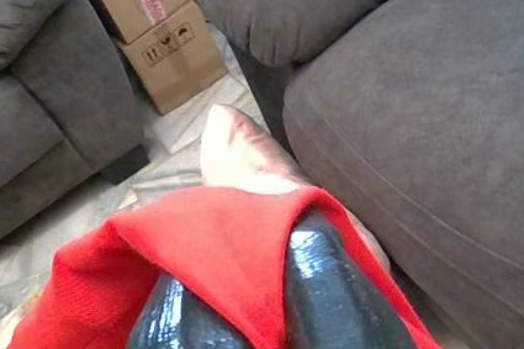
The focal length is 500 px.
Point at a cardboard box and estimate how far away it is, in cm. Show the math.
Location: (175, 58)
Endpoints: (140, 78), (211, 38)
Span in pixels = √((211 - 140)² + (78 - 38)²) = 81 px
Real span ≈ 23.0 cm
Depth = focal length × real span / span in pixels = 500 × 23.0 / 81 = 142.0 cm
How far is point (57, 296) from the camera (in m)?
0.095
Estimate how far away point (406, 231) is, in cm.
49.9
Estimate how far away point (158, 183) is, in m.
1.303
